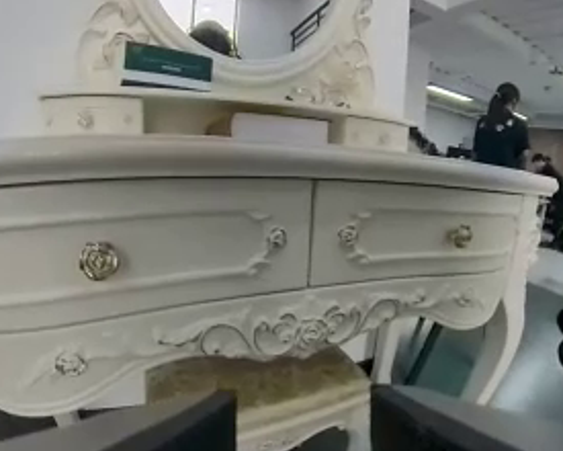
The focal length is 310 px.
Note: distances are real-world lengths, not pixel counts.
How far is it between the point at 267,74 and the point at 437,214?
39.6 centimetres

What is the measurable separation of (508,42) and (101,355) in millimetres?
3964

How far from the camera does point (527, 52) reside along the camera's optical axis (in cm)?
266.4

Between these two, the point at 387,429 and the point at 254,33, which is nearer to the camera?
the point at 387,429

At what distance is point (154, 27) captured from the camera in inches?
18.45

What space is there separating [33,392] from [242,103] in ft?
1.466

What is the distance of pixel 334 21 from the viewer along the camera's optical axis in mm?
583

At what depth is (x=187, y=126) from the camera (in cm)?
46.6

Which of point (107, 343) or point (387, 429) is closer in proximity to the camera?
point (387, 429)

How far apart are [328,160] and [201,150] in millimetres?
113

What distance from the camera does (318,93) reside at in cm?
60.0

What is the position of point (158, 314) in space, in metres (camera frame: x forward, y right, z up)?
(0.262, -0.111, -0.079)

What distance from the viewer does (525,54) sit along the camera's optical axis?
2.704 meters

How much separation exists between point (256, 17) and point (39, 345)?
66.7 centimetres

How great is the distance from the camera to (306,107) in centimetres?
48.2

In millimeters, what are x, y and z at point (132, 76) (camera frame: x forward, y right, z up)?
(401, -213, 214)

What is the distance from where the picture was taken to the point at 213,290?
0.280 metres

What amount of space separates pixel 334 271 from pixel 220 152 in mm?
175

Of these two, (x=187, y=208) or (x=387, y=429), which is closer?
(x=387, y=429)

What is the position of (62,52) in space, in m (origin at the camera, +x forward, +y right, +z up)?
(0.433, -0.372, 0.298)

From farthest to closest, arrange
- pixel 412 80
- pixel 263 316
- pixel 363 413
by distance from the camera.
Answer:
pixel 412 80, pixel 363 413, pixel 263 316

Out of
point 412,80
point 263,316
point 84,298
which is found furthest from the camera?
point 412,80

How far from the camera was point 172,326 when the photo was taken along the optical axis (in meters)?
0.270
